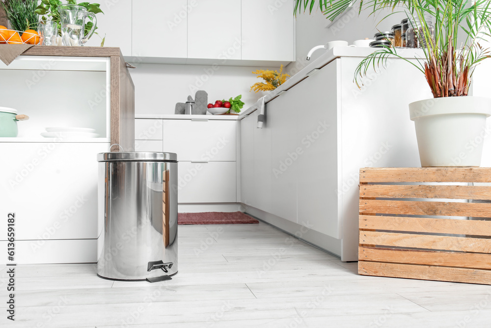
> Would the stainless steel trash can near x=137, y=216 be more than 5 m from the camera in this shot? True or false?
False.
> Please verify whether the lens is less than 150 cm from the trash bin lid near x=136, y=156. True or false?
False.
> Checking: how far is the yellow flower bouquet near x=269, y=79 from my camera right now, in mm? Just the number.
4430
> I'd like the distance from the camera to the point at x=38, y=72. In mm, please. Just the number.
2500
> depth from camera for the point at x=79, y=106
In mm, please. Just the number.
2531
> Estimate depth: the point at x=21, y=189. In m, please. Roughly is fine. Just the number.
2.31
